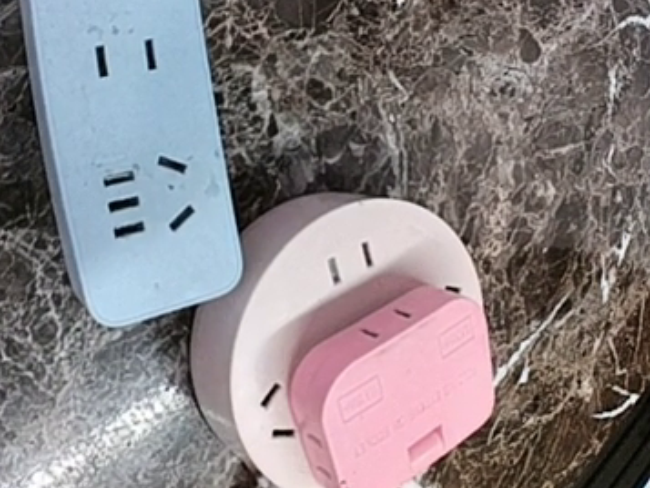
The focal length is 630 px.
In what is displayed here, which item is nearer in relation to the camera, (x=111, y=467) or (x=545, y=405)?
(x=111, y=467)

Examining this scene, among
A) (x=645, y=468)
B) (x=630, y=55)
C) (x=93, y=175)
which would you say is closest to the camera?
(x=93, y=175)

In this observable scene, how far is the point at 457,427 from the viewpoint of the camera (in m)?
0.195

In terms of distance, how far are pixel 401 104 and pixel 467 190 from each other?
0.048 m

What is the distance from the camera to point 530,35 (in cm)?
26.5

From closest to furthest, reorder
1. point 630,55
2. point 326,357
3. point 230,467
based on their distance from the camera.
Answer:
point 326,357
point 230,467
point 630,55

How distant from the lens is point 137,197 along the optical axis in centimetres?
14.8

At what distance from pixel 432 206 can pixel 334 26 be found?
0.079 m

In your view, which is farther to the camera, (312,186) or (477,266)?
(477,266)

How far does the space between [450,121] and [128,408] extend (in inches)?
6.29

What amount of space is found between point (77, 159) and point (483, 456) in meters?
0.226

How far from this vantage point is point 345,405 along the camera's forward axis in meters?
0.164

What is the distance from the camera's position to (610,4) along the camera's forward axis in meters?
0.304

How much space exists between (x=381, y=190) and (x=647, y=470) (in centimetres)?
32.8

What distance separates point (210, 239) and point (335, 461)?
0.229 feet

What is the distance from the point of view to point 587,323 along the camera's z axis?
0.315 m

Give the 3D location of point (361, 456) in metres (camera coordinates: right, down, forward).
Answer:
(0.010, 0.061, 0.172)

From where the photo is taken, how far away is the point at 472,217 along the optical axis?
0.831ft

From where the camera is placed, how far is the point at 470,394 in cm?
19.5

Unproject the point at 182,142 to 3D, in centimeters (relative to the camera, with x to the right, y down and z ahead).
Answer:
(-3.6, -2.5, 15.2)

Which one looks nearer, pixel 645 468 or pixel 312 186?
pixel 312 186

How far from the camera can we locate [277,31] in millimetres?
194

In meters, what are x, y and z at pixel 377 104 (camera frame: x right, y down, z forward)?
(0.019, -0.050, 0.219)
